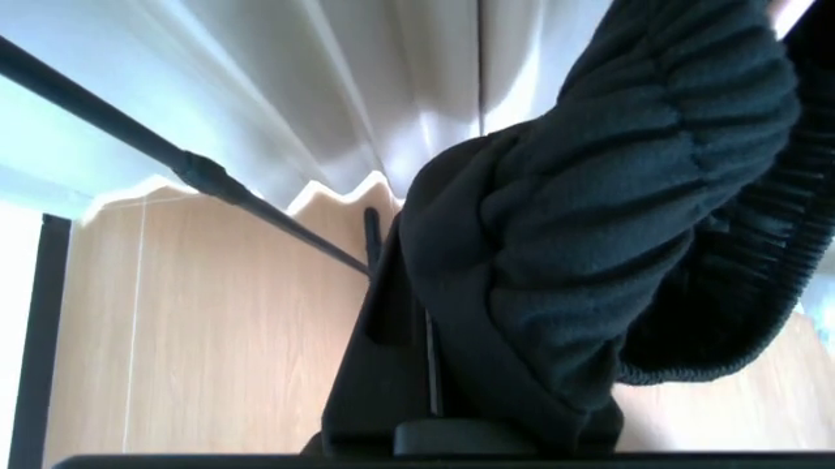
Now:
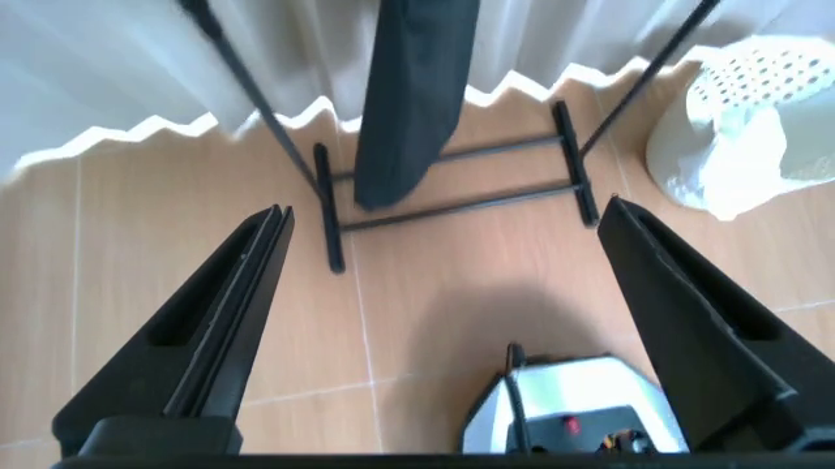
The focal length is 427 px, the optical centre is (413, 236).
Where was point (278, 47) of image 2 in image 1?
[329, 127]
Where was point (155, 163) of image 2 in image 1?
[211, 213]
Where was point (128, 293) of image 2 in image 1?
[176, 343]
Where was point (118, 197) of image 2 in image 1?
[174, 245]
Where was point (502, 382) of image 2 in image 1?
out of view
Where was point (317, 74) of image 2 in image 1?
[370, 147]
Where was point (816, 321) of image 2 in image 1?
out of view
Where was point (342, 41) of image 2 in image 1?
[396, 124]
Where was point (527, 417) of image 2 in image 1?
out of view
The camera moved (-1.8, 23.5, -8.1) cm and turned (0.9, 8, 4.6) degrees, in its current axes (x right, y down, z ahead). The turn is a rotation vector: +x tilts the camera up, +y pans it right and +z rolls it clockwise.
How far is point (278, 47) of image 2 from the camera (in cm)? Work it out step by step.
Match in image 1: (329, 127)
Lens distortion: small
Without the rotation = (329, 127) rotated by (-0.9, -8, -4.6) degrees = (257, 140)
Shift in y = 140 - 47 = 93 px
Pixels from centre = 140 - 236 = -96 px
Depth = (focal length × move down - pixels from centre × move ahead) / shift = (427 × 23.5 - (-96) × (-8.1)) / 93 = (10034.5 - 777.6) / 93 = 9256.9 / 93 = 99.5 cm
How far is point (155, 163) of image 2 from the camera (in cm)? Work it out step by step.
Match in image 1: (211, 213)
Lens distortion: small
Without the rotation = (211, 213) rotated by (-0.9, -8, -4.6) degrees = (131, 238)
Shift in y = 238 - 163 = 75 px
Pixels from centre = 238 - 236 = 2 px
Depth = (focal length × move down - pixels from centre × move ahead) / shift = (427 × 23.5 - 2 × (-8.1)) / 75 = (10034.5 - (-16.2)) / 75 = 10050.7 / 75 = 134.0 cm
